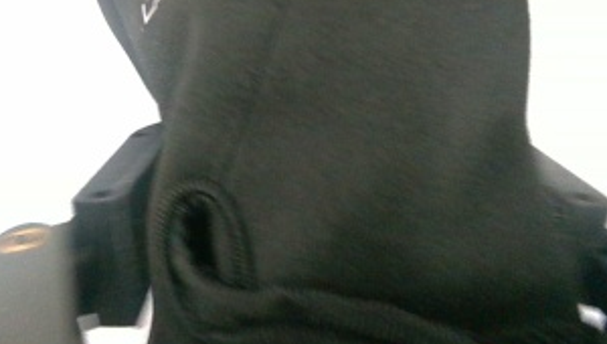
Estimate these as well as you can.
How far does the black glove located at (351, 152) lie from the point of view of this shot? Reply in plain English. Answer: Estimated at 7.2 centimeters.
Compute the depth of the spot at pixel (419, 272) in camera coordinates. Reply in plain English. Answer: Estimated at 6.8 centimeters.
What's the distance to the spot at pixel (490, 152) from the camera position? Reply in plain English. Answer: It's about 7.4 centimeters away.
